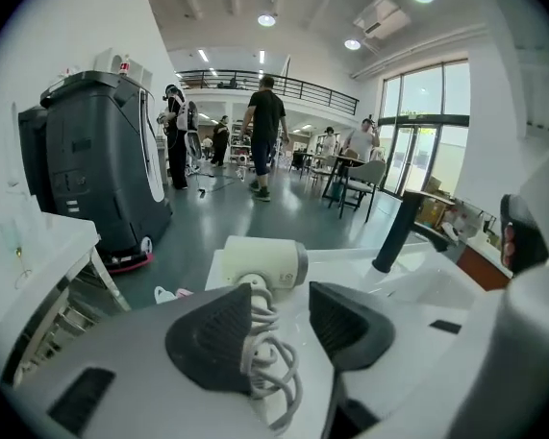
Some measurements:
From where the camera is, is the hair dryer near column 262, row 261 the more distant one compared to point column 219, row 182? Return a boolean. false
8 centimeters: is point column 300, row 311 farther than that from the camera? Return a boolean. true
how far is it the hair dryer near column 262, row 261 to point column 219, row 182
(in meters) Around 2.630 meters.
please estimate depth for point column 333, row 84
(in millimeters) Its depth is about 4341 millimeters.
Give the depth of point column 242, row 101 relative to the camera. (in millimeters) 4295 millimeters or so.
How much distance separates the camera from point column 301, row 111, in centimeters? About 463.3 centimeters.
